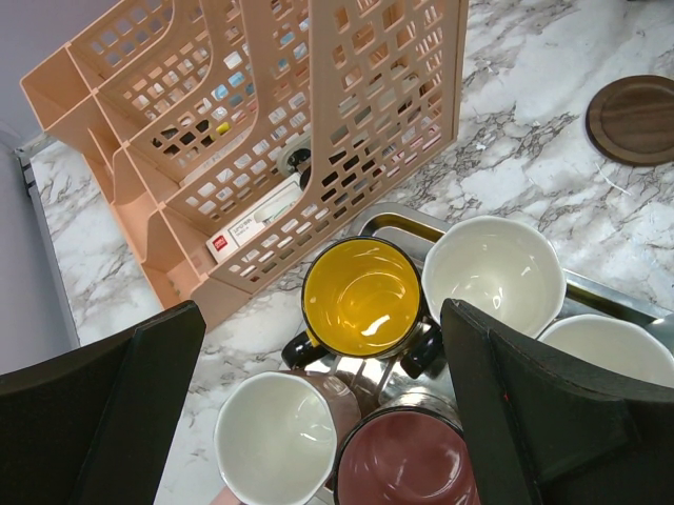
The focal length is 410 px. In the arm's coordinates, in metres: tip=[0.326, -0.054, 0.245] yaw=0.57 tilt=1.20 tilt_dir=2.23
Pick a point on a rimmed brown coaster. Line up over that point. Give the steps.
Rimmed brown coaster: at (630, 115)
Going straight down, the gripper lands at: (377, 348)
Offset right in the picture ≈ 0.225 m
Offset up in the picture ≈ 0.204 m
Picture right, in the arm's axes = (cos(yaw), sin(yaw)) = (cos(0.57), sin(0.57)) = (0.842, 0.540)
Picture up, in the arm's axes = (-sin(yaw), cos(yaw)) = (-0.540, 0.842)
Move = offset right × picture right + offset up × picture up = 0.225 × (0.842, 0.540) + 0.204 × (-0.540, 0.842) = (0.079, 0.293) m
Target = tip + move = (0.326, -0.054) + (0.079, 0.293) = (0.405, 0.239) m
Distance to move = √(0.079² + 0.293²) = 0.303 m
Lined up before moving (within 0.02 m)? 0.303 ≥ 0.02, so no
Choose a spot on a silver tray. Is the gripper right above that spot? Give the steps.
Silver tray: at (377, 381)
Going straight down, the gripper lands at: (377, 348)
Offset right in the picture ≈ -0.012 m
Offset up in the picture ≈ -0.020 m
Picture right, in the arm's axes = (cos(yaw), sin(yaw)) = (cos(0.57), sin(0.57)) = (0.842, 0.540)
Picture up, in the arm's axes = (-sin(yaw), cos(yaw)) = (-0.540, 0.842)
Move = offset right × picture right + offset up × picture up = -0.012 × (0.842, 0.540) + (-0.020) × (-0.540, 0.842) = (0.001, -0.023) m
Target = tip + move = (0.326, -0.054) + (0.001, -0.023) = (0.327, -0.077) m
Distance to move = √(0.001² + (-0.023)²) = 0.023 m
Lined up (within 0.02 m)? 0.023 ≥ 0.02, so no
